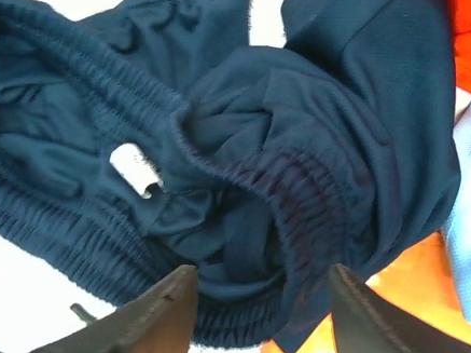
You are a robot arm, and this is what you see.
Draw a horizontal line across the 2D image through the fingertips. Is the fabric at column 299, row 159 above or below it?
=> above
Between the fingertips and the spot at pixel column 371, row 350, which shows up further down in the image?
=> the spot at pixel column 371, row 350
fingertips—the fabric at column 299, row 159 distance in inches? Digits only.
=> 2
